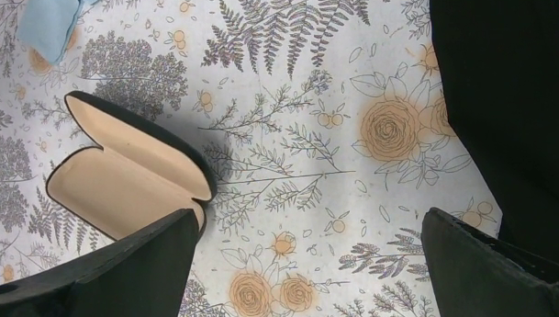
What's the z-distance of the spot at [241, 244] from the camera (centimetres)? 32.2 centimeters
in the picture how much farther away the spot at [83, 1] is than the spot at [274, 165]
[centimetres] 8.6 centimeters
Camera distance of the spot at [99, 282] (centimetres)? 8.6 centimeters
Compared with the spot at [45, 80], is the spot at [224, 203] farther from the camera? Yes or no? no
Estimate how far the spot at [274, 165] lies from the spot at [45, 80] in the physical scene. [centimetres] 27.8 centimeters
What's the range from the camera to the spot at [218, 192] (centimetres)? 33.0 centimeters
